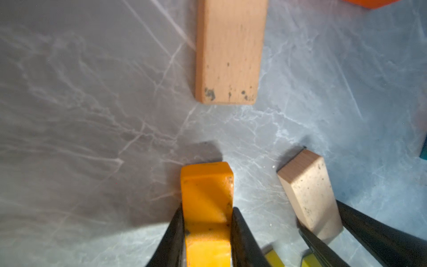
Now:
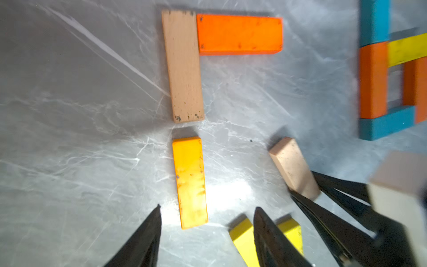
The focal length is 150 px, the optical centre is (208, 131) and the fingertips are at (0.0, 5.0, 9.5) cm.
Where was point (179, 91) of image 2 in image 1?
[222, 38]
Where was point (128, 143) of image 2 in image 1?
[104, 129]
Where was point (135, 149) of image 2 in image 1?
[117, 142]
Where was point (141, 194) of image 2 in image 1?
[122, 219]
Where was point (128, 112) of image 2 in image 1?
[106, 67]
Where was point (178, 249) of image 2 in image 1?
out of view
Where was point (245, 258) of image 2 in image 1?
out of view
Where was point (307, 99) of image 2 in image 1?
[387, 95]
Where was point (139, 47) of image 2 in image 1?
out of view
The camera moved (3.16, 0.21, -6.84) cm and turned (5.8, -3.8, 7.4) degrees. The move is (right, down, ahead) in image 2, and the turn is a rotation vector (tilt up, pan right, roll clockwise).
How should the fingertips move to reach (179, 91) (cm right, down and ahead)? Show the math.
Match in image 1: (222, 38)
Lens distortion: small
Corrected for the turn = (222, 38) rotated by (-5.8, 3.8, -7.4) degrees = (220, 56)
Disparity in x = 220 − 179 = 41 px
Pixels from centre = 220 − 208 = 12 px
Depth = (focal length × move right − pixels from centre × move ahead) ÷ disparity = (150 × 3.16 − 12 × (-6.84)) ÷ 41 = (474 − (-82.08)) ÷ 41 = 556.08 ÷ 41 = 13.6 cm
Right of the camera ≈ -2.6 cm
Down from the camera ≈ -3.4 cm
Offset = (right, down, depth) − fingertips = (-2.6, -3.4, 13.6) − (0.0, 5.0, 9.5) = (-2.6, -8.4, 4.1) cm
Between the fingers? no
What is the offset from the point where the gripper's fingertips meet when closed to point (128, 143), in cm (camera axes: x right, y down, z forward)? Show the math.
Match in image 1: (104, 129)
Lens distortion: small, but non-square pixels can throw off triangulation
Estimated depth ≈ 14.3 cm
Right of the camera = (x − centre x) × depth ÷ focal length = (128 − 208) × 14.3 ÷ 150 = -7.6 cm
Down from the camera = (y − centre y) × depth ÷ focal length = (143 − 131) × 14.3 ÷ 150 = 1.1 cm
Offset = (right, down, depth) − fingertips = (-7.6, 1.1, 14.3) − (0.0, 5.0, 9.5) = (-7.6, -3.9, 4.8) cm
Between the fingers? no
